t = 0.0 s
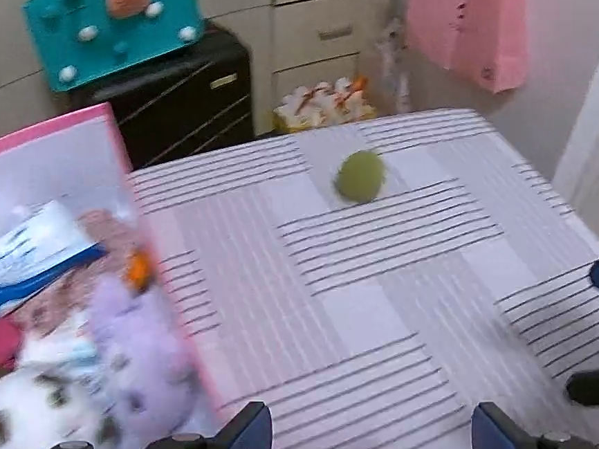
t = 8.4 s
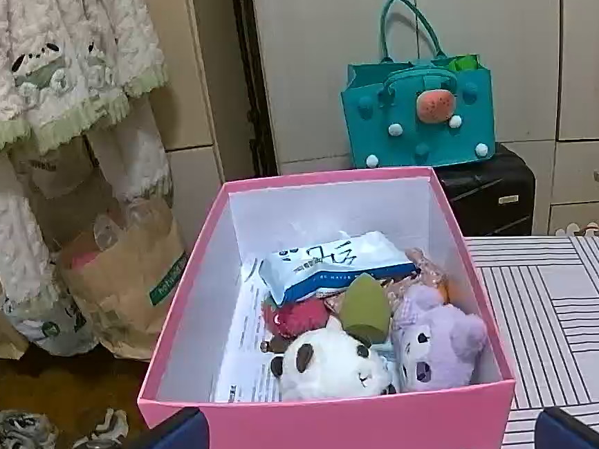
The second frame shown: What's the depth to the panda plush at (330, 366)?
33.9 cm
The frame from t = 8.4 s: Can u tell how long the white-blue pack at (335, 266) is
12.2 cm
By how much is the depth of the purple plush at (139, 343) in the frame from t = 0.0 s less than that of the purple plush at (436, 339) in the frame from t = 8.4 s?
8.9 cm
